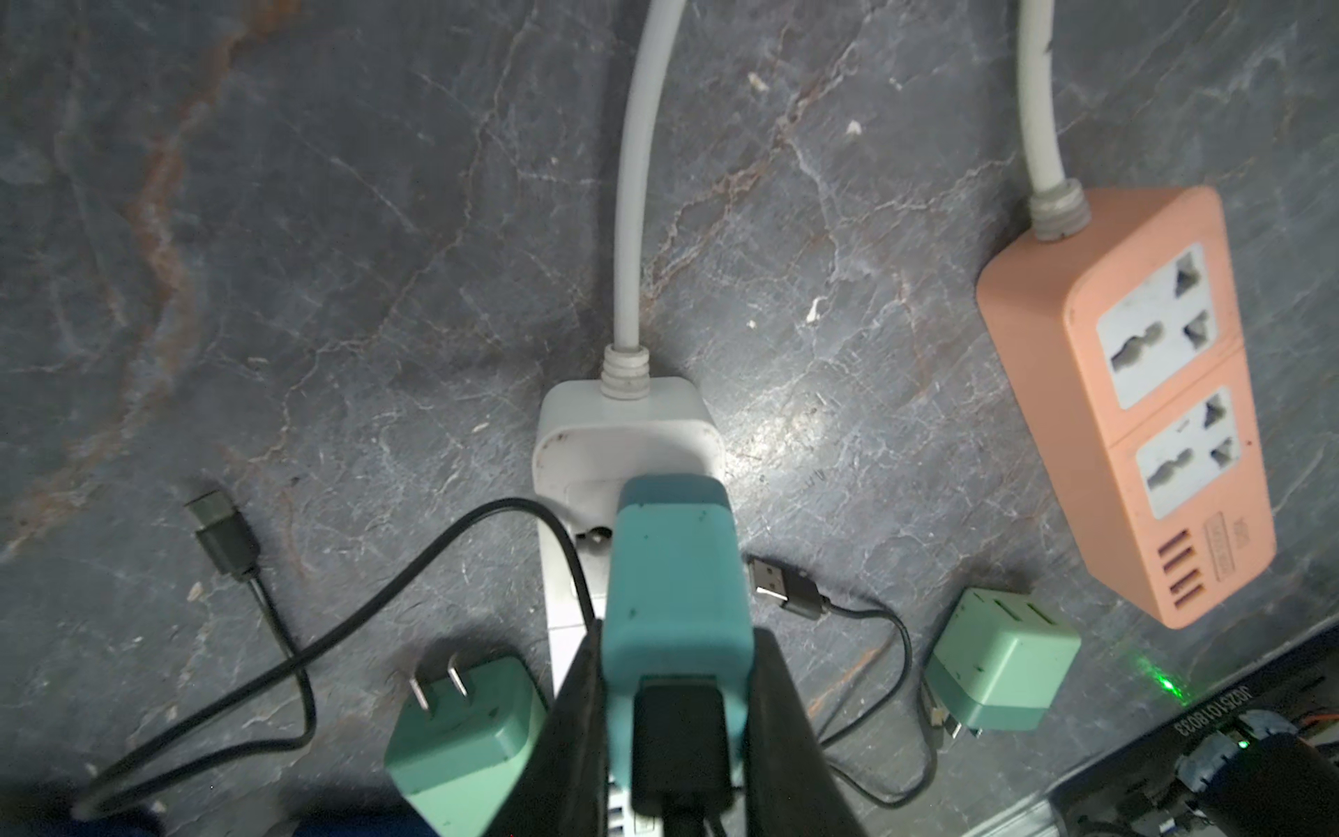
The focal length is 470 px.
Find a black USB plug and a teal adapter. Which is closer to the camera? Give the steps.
Black USB plug: at (225, 536), depth ~ 13.3 cm
Teal adapter: at (1001, 658), depth ~ 17.7 cm
Comparison: 13.3 < 17.7
Answer: black USB plug
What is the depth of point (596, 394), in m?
0.13
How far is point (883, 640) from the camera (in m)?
0.20
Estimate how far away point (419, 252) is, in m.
0.12
